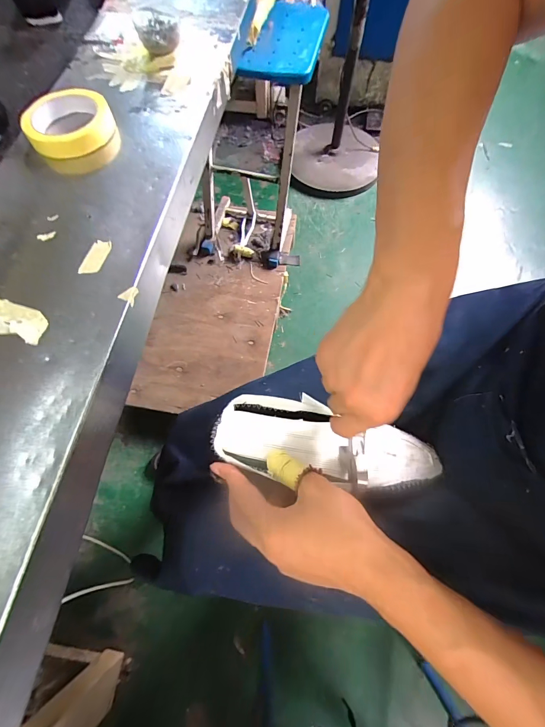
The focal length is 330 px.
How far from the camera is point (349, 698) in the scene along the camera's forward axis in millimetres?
763

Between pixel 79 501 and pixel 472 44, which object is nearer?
pixel 472 44

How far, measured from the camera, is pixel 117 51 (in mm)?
520

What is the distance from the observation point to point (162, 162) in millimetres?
407

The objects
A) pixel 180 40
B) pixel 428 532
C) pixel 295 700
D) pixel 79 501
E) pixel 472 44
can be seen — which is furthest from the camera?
pixel 295 700

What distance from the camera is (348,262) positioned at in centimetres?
125.1

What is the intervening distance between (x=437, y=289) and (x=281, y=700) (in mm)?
984

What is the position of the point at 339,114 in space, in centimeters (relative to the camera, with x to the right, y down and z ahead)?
(29.1, -108.7, 144.0)

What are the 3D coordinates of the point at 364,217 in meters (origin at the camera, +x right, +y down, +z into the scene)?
(0.374, -0.591, 1.338)

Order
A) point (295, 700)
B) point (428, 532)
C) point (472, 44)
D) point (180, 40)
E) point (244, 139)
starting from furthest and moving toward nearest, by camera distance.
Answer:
point (244, 139), point (295, 700), point (180, 40), point (428, 532), point (472, 44)

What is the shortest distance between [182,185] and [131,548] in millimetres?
888

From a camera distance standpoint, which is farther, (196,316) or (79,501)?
(196,316)

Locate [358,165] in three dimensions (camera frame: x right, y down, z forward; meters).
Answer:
(0.368, -0.847, 1.407)

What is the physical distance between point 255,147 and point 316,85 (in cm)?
42.4

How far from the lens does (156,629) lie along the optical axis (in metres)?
0.83

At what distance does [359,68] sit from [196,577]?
1.85 metres

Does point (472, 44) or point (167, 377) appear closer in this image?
point (472, 44)

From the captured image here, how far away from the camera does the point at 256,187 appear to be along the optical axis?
1388mm

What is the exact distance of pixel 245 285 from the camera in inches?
42.18

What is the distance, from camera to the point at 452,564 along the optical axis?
0.31 meters

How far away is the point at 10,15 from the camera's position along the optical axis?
0.66 metres

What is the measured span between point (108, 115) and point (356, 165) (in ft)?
4.10

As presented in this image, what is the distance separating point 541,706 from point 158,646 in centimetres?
92.1
